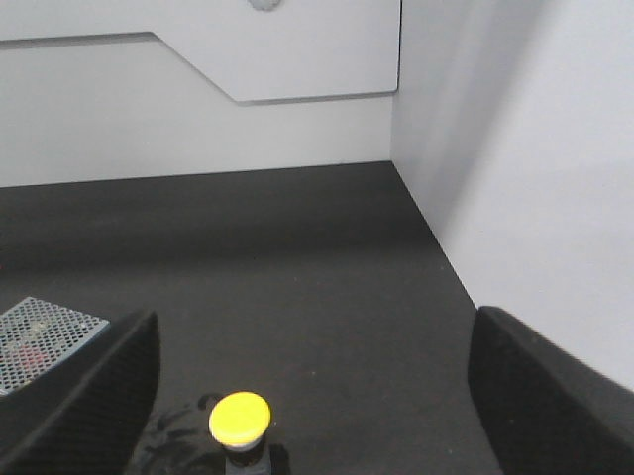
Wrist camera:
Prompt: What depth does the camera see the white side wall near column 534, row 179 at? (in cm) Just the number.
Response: 37.3

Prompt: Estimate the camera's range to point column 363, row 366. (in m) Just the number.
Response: 0.445

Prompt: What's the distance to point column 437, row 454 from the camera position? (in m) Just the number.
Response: 0.366

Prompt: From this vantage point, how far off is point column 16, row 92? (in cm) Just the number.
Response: 77.1

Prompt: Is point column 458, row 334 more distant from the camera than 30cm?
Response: Yes

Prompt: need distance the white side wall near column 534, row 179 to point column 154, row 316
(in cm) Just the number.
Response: 33.2

